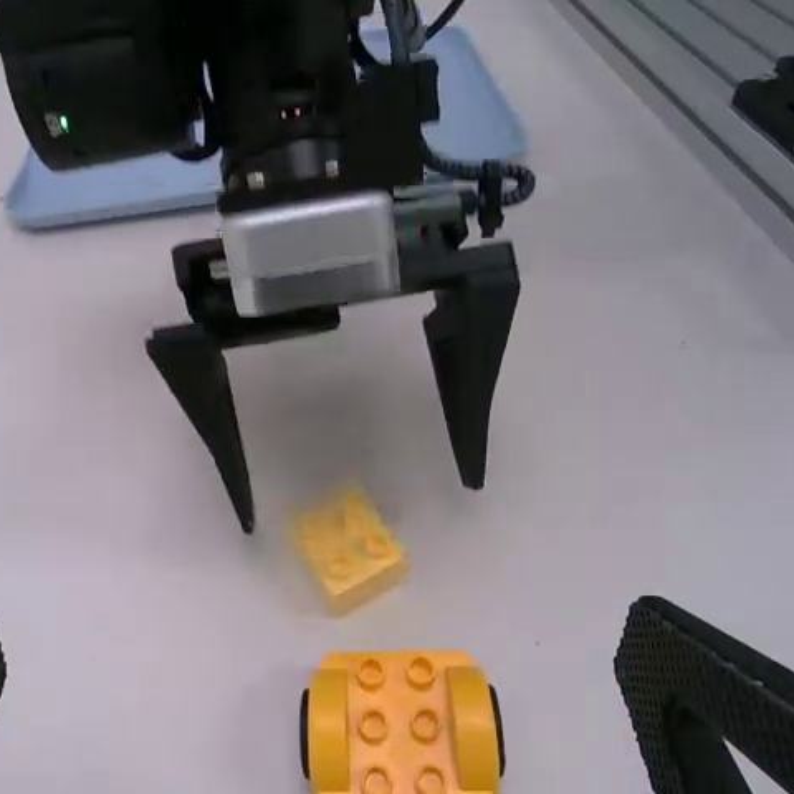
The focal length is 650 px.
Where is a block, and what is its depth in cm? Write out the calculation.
Pixel: (354, 558)
Endpoints: (324, 505), (377, 596)
Apparent size = sqrt((377 - 324)**2 + (596 - 505)**2) = 105 px
Actual size ~ 4.2 cm
Distance from the camera = focal length * actual size / apparent size = 650 * 4.2 / 105 = 26.0 cm
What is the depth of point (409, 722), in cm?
19.9
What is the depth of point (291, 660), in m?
0.237
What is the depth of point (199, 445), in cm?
31.1
